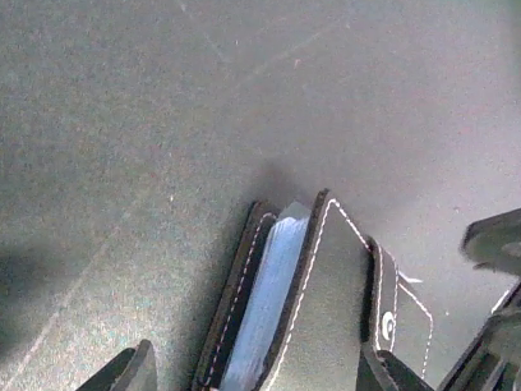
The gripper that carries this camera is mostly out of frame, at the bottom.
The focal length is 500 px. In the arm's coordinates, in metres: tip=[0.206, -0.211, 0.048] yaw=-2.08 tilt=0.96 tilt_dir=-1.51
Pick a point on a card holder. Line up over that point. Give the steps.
Card holder: pixel (318, 377)
Spot straight below the gripper: (125, 338)
Offset right in the image: about 0.054 m
Offset up in the image: about -0.018 m
Image right, in the arm's axes = (cos(yaw), sin(yaw)) = (cos(-2.08), sin(-2.08)) = (-0.487, -0.873)
Image up, in the arm's axes = (-sin(yaw), cos(yaw)) = (0.873, -0.487)
Move = offset right * image right + offset up * image up = 0.054 * (-0.487, -0.873) + (-0.018) * (0.873, -0.487) = (-0.042, -0.038) m
Goal = tip + move = (0.206, -0.211) + (-0.042, -0.038) = (0.164, -0.249) m
Length of the move = sqrt((-0.042)^2 + (-0.038)^2) = 0.057 m
Already lined up (within 0.02 m)? 0.057 >= 0.02, so no
